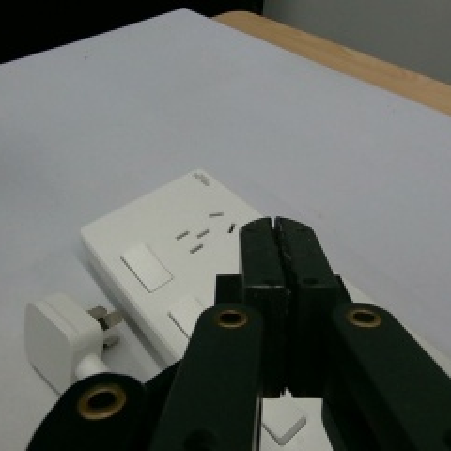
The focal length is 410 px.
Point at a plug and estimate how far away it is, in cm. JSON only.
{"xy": [68, 337], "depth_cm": 16.4}
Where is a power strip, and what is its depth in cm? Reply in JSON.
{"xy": [162, 243], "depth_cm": 21.5}
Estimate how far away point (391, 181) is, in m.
0.285
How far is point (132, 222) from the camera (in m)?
0.226
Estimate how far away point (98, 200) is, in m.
0.276
